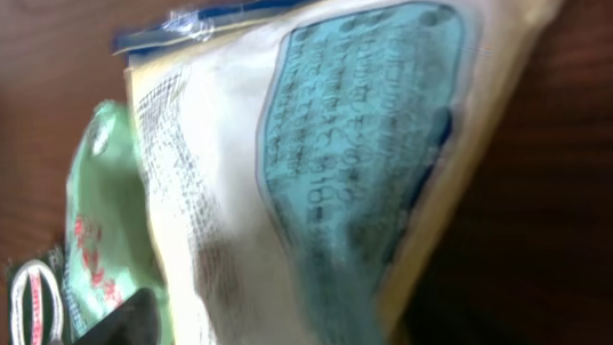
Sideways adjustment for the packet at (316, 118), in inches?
Right: 0.5 in.
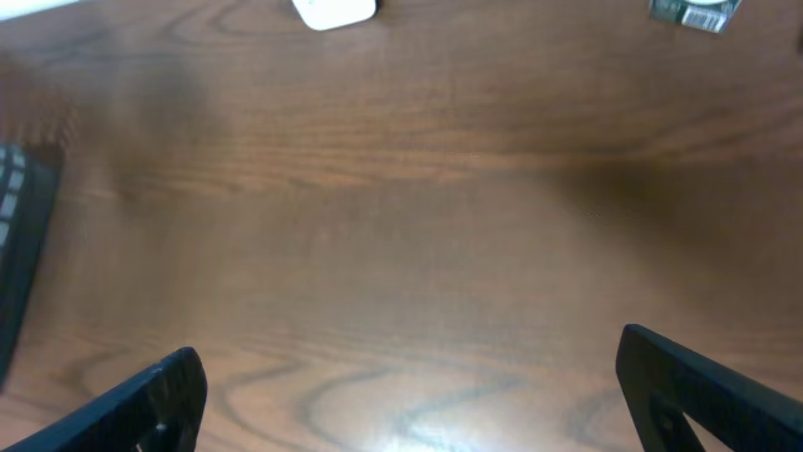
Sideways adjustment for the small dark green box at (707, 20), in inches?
Right: 10.6 in.
